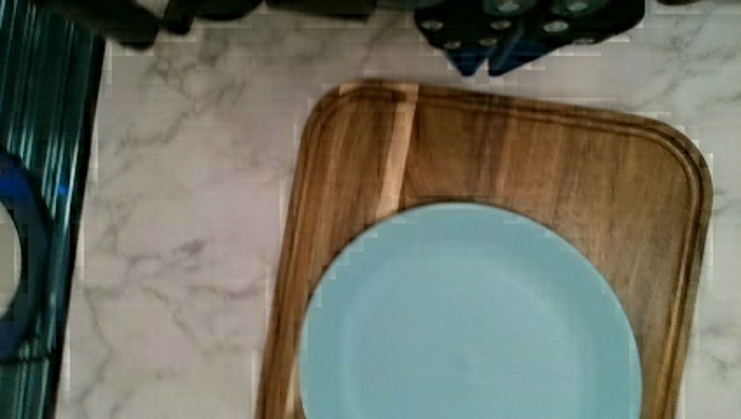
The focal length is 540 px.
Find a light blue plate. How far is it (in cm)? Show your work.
Location: (467, 327)
Endpoints: (308, 311), (623, 311)
Size in the image = 623 - 308 = 315 px
True size ≈ 23.3 cm
Depth = focal length · true size / size in the image = 540 · 23.3 / 315 = 39.9 cm
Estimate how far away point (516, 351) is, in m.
0.41
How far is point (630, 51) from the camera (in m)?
0.42
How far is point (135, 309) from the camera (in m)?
0.50
